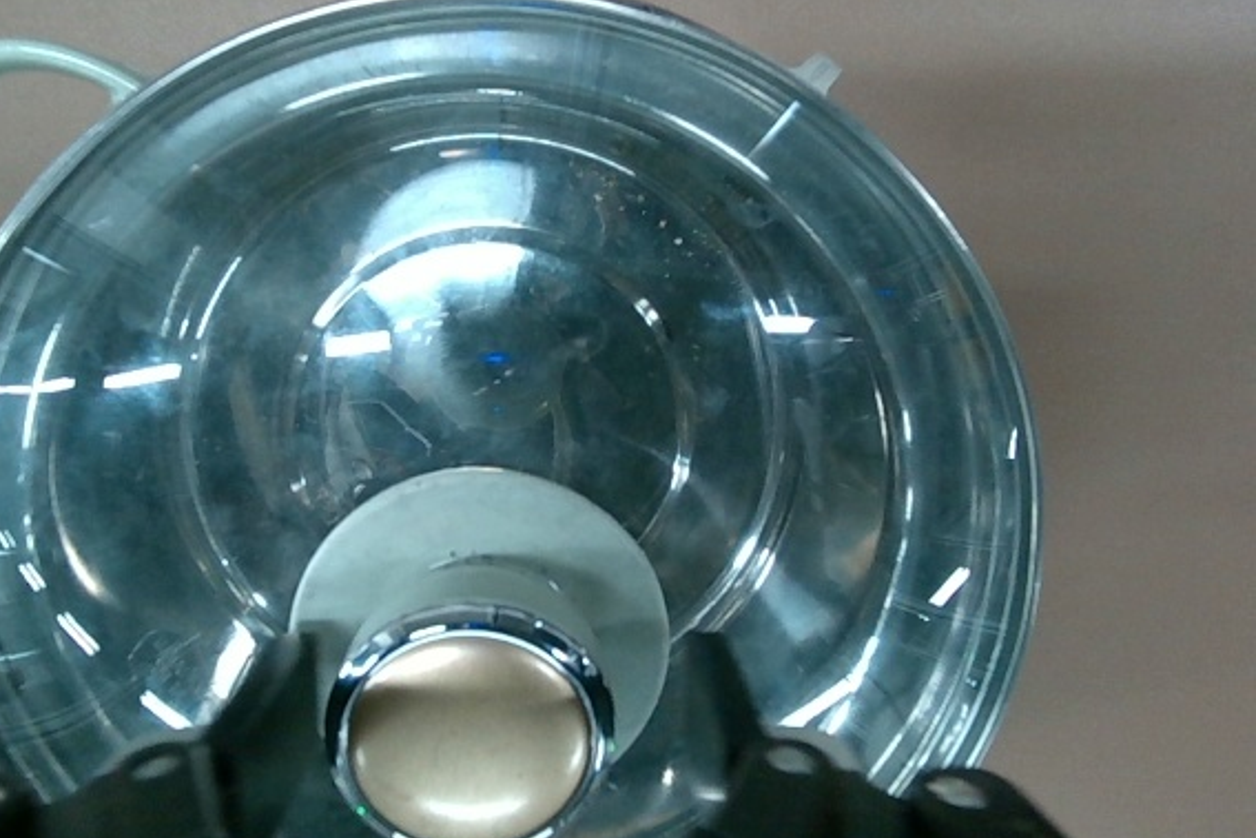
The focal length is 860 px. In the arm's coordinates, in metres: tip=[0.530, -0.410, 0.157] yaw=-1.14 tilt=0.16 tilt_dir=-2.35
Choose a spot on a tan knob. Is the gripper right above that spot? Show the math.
Tan knob: at (470, 752)
Spot straight below the gripper: (500, 669)
Error right in the picture: about -0.004 m
Error up in the picture: about 0.005 m (as if seen from straight overhead; perspective puts the point's pixel below the landing spot)
Picture right, in the arm's axes = (cos(yaw), sin(yaw)) = (cos(-1.14), sin(-1.14)) = (0.418, -0.909)
Picture up, in the arm's axes = (-sin(yaw), cos(yaw)) = (0.909, 0.418)
Move = error right * picture right + error up * picture up = -0.004 * (0.418, -0.909) + 0.005 * (0.909, 0.418) = (0.003, 0.006) m
Target = tip + move = (0.530, -0.410) + (0.003, 0.006) = (0.533, -0.404) m
Distance to move = sqrt(0.003^2 + 0.006^2) = 0.007 m
Lined up (within 0.02 m)? 0.007 < 0.02, so yes
